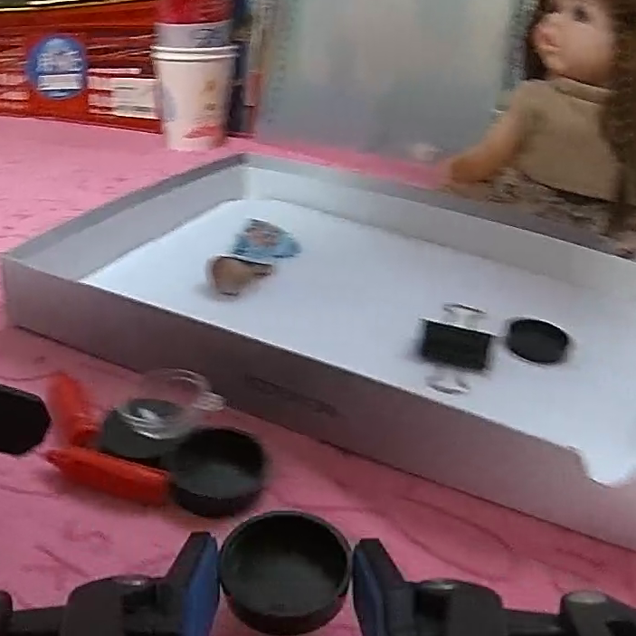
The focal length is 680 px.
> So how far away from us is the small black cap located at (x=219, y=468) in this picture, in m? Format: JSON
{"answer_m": 0.222}
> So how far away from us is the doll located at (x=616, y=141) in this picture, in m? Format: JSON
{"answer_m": 0.391}
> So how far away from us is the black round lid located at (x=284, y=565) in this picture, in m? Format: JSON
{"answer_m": 0.159}
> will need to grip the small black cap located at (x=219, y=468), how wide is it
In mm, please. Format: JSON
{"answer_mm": 31}
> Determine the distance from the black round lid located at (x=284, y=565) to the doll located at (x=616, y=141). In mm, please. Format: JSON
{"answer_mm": 383}
